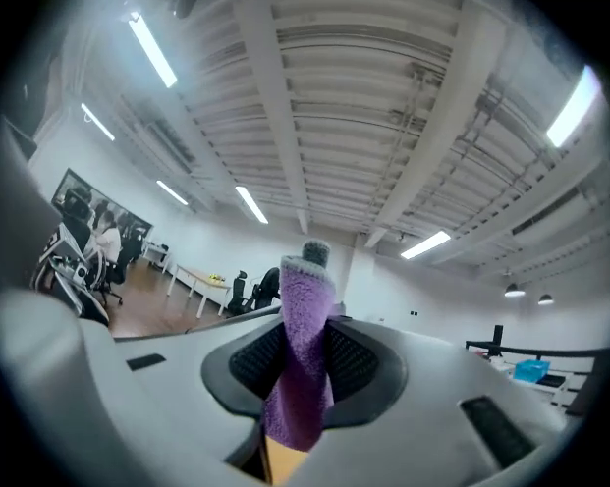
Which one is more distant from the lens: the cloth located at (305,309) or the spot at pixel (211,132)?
The spot at pixel (211,132)
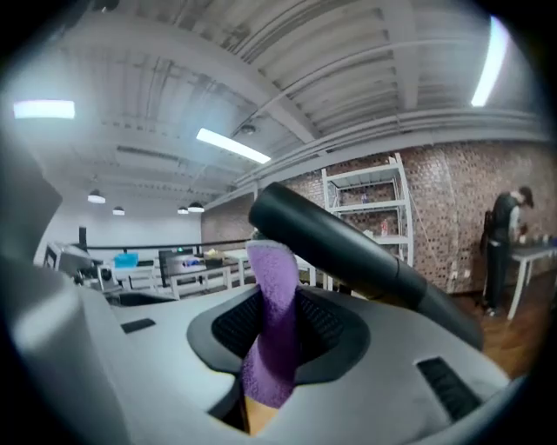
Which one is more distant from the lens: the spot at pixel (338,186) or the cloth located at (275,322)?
The spot at pixel (338,186)
